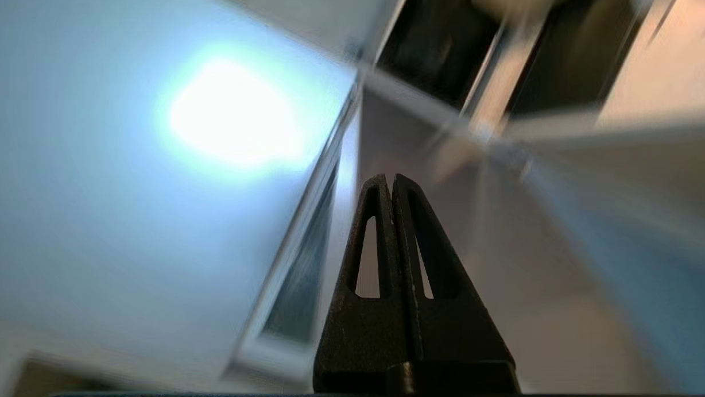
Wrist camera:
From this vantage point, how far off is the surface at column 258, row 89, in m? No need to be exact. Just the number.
0.65
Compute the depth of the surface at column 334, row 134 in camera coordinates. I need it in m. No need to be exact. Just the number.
0.68
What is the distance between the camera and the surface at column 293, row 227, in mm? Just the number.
691
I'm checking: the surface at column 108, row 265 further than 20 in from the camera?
yes
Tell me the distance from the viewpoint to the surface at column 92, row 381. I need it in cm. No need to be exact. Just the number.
67
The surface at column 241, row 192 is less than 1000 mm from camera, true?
yes
